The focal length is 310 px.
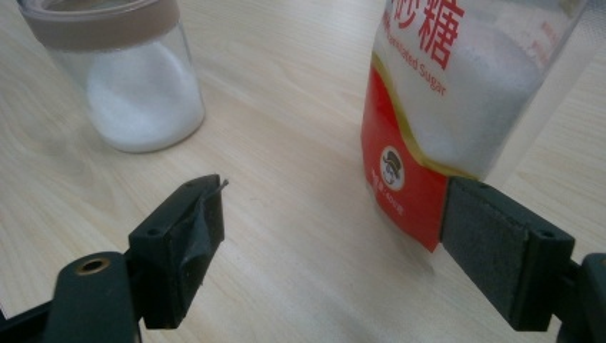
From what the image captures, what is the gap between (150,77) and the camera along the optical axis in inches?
7.36

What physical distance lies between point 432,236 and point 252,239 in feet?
0.303

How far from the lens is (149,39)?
0.565 ft

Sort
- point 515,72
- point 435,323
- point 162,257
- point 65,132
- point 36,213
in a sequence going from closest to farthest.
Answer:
point 162,257 < point 515,72 < point 435,323 < point 36,213 < point 65,132

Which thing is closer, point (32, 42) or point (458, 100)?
point (458, 100)

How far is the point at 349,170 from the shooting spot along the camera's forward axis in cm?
20.5

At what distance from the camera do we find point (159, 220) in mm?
70

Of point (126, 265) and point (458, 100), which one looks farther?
point (458, 100)

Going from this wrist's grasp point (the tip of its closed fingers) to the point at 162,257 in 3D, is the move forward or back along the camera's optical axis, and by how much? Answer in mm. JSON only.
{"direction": "back", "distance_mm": 48}

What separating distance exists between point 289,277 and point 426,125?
0.315 feet

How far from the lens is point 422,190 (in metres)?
0.137

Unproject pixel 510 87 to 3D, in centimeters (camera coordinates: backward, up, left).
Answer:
(-9.0, 2.4, -6.1)

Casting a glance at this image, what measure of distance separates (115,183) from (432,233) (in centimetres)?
19.4

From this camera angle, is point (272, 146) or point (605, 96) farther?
point (605, 96)

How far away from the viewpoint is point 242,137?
9.05 inches

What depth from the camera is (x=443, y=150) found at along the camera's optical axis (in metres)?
0.120

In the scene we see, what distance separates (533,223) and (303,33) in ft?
1.109

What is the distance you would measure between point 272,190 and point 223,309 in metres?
0.074

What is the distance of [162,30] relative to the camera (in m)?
0.177

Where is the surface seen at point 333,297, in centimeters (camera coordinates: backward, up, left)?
(-14.7, -6.0, -1.5)

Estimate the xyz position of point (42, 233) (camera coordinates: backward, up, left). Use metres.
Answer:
(-0.177, -0.036, 0.150)

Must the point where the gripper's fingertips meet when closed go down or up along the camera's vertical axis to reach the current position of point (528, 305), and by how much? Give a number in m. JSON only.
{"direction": "down", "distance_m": 0.023}

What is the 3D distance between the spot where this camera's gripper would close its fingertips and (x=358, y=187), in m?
0.086

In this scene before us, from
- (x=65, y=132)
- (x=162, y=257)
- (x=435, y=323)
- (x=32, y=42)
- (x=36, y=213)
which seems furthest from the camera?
(x=32, y=42)

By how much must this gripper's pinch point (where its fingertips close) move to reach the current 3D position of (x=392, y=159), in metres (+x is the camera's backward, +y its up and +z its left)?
(-0.041, 0.013, -0.036)

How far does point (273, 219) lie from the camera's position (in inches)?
7.07
